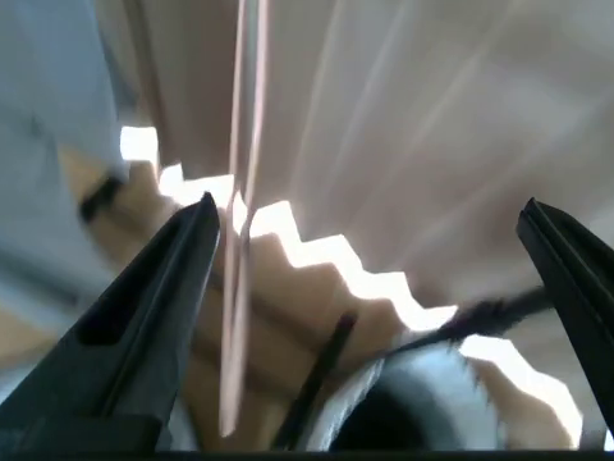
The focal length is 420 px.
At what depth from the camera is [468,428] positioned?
0.703 metres

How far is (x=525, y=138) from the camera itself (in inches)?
22.07

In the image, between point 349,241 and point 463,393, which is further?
point 349,241

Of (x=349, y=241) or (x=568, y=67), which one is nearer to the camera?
(x=568, y=67)

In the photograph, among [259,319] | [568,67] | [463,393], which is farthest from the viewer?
[259,319]

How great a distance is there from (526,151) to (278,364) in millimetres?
723

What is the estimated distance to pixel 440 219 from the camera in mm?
832

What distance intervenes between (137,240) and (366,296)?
0.599m

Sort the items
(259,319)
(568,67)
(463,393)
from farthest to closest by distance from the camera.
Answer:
(259,319), (463,393), (568,67)

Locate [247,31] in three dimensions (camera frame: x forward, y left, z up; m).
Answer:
(0.589, 0.082, 0.279)

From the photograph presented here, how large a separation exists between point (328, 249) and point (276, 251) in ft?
0.442

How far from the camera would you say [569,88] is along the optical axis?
461 millimetres

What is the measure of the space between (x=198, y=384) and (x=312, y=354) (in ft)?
0.888

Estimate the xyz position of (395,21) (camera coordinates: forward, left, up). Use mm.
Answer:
(478, -105, 245)

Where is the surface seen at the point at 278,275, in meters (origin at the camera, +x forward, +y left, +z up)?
(1.068, 0.070, -0.115)

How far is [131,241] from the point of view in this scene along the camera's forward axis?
1.071 m

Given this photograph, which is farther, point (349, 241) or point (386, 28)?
point (349, 241)

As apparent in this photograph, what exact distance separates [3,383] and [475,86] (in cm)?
104.3

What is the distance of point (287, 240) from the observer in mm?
1097

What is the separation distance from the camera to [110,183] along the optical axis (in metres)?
1.109

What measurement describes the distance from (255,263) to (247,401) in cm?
32.7

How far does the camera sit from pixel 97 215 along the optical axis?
1.074m

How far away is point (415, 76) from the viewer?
0.540 meters
